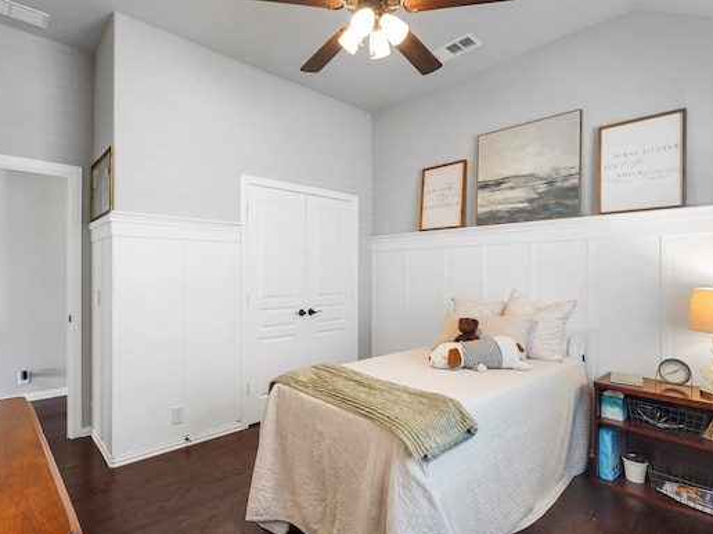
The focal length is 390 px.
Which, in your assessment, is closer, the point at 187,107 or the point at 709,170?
the point at 709,170

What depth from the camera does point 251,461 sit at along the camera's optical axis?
106 inches

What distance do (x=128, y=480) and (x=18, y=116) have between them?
2661mm

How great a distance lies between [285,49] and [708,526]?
13.2ft

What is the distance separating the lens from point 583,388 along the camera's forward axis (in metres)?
2.59

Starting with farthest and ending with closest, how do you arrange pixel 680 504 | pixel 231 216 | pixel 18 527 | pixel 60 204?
pixel 60 204, pixel 231 216, pixel 680 504, pixel 18 527

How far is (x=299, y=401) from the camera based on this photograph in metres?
1.88

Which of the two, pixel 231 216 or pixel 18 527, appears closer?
pixel 18 527

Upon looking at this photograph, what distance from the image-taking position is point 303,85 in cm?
376

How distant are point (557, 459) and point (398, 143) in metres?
3.16

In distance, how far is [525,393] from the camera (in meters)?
2.03

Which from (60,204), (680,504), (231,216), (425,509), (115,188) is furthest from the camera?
(60,204)

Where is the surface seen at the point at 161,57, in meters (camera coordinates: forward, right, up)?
(2.86, -1.44, 1.54)

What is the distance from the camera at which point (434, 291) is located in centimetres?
367

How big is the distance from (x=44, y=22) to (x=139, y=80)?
0.75 meters

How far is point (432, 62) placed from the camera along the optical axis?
88.0 inches

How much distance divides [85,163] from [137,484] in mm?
2448

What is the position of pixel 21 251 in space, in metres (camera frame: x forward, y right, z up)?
(3.84, -3.38, 0.16)

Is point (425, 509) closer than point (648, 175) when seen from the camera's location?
Yes

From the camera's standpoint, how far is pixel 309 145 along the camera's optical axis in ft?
12.6

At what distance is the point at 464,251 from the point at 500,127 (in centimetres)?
108

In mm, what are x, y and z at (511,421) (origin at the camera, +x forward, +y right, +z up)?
(1913, 748, -750)

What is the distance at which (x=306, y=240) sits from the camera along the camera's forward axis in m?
3.77
